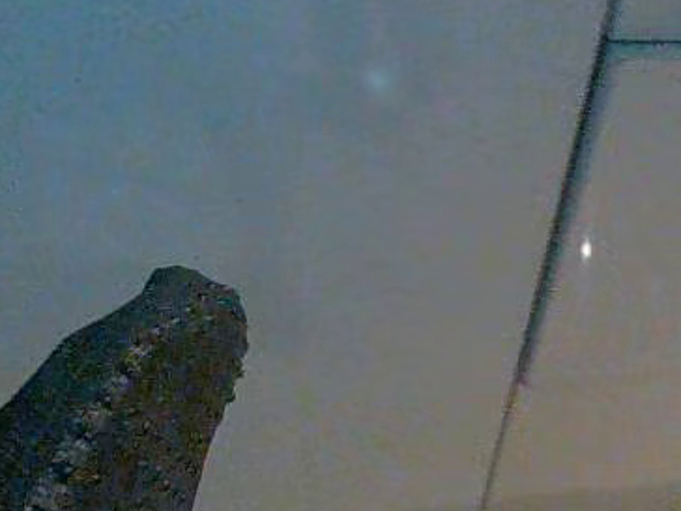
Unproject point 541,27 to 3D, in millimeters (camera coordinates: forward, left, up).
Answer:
(347, -94, 108)

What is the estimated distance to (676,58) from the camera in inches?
14.26

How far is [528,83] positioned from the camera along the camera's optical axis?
0.368m

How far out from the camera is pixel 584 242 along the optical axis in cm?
44.6

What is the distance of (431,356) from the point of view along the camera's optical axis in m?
0.508

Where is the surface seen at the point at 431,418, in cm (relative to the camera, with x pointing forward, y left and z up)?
(55.9, -6.7, -12.0)

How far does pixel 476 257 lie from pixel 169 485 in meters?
0.378

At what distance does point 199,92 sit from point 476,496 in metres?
0.452

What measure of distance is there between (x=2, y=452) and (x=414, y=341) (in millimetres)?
434

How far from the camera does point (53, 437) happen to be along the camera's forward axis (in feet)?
0.229

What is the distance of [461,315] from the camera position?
482 millimetres

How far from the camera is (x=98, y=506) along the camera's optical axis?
70mm

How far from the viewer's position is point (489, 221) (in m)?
0.429

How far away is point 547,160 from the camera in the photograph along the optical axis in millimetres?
401

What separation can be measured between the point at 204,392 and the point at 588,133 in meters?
0.341

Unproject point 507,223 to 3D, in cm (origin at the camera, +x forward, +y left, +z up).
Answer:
(43.1, -9.7, 1.9)
